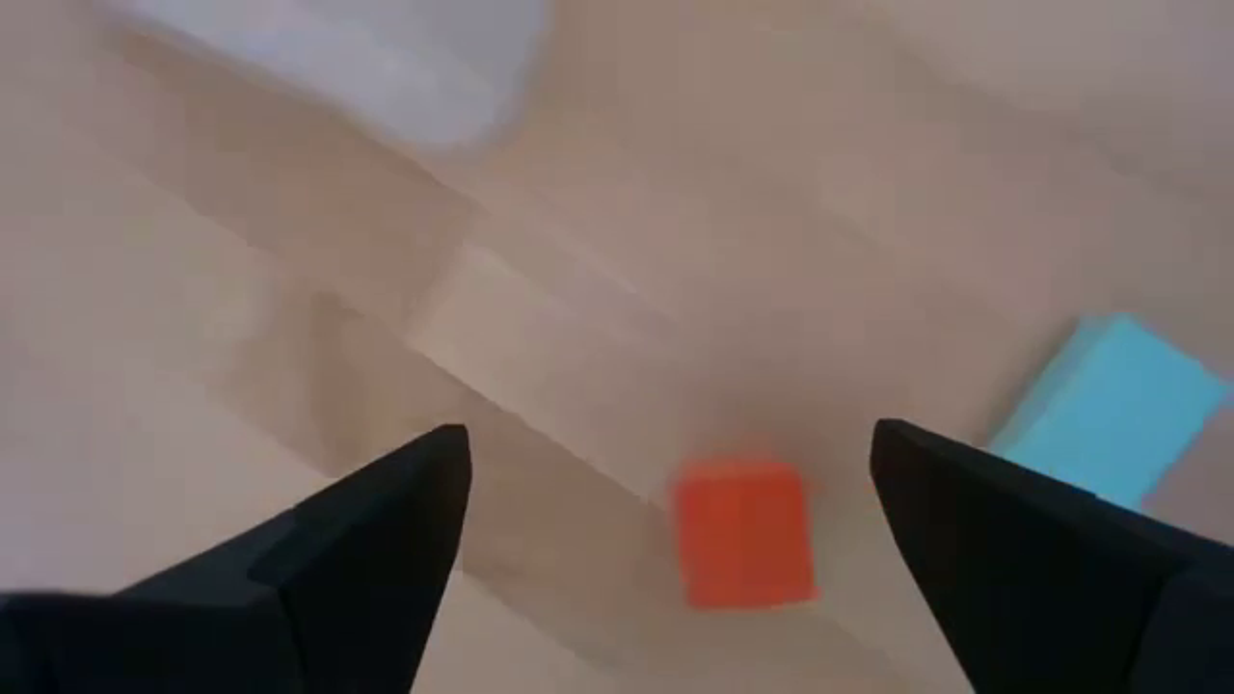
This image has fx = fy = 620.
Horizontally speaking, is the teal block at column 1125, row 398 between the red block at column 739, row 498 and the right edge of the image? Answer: yes
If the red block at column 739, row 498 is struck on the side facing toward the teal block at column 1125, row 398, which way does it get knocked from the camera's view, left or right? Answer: left
